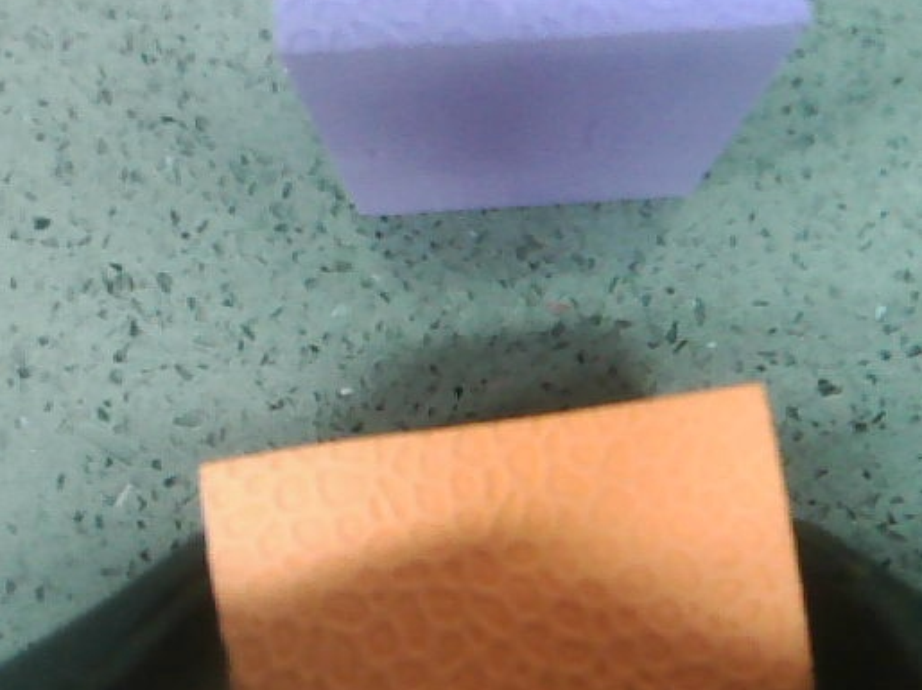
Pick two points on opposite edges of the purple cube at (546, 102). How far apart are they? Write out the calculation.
Physical span ≈ 5.8 cm
Endpoints: (305, 102), (752, 102)
Apparent span = 752 - 305 = 447 px
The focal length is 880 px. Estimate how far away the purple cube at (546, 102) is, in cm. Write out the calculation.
Depth = focal length · physical span / apparent span = 880 · 5.8 / 447 = 11.4 cm
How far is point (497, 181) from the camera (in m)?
0.14
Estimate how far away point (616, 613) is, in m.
0.09
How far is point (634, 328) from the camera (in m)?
0.15
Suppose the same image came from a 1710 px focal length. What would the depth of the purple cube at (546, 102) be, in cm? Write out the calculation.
Depth = focal length · physical span / apparent span = 1710 · 5.8 / 447 = 22.2 cm
